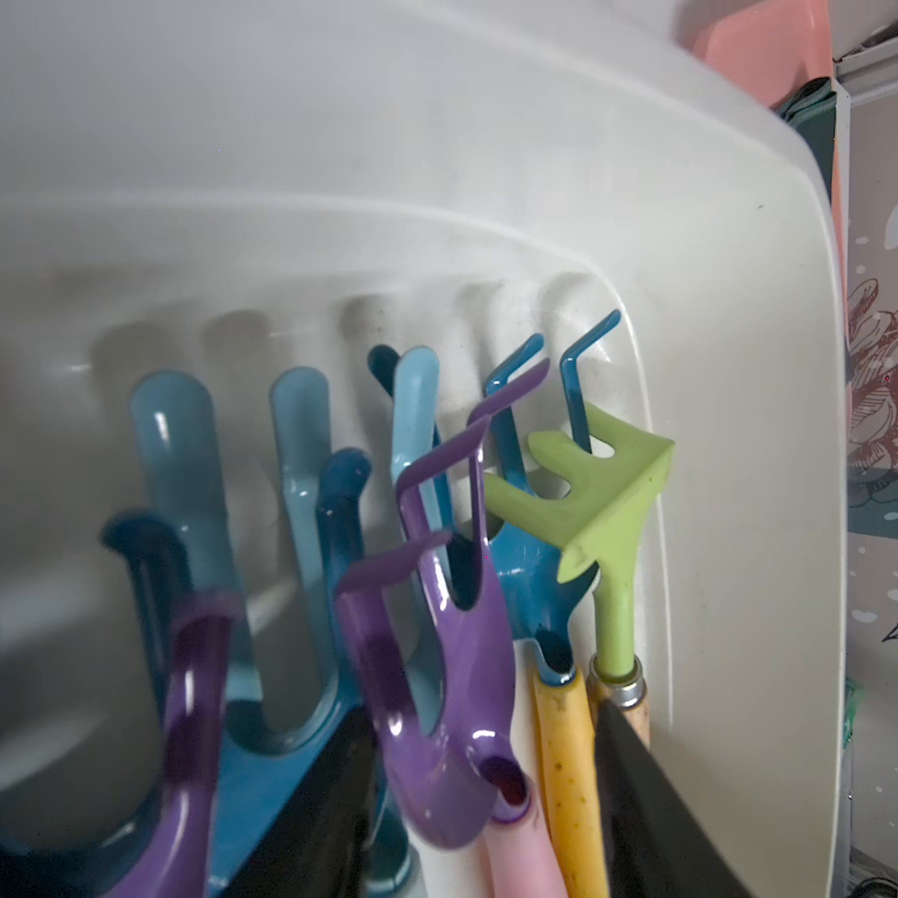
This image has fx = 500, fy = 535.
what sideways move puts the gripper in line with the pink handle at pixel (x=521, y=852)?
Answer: Right 1.0 cm
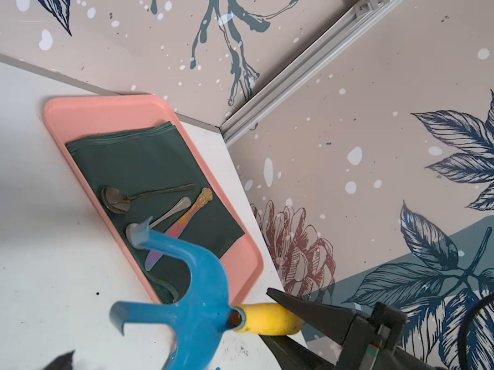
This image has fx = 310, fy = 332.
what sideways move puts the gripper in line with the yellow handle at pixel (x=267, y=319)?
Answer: Right 3.3 cm
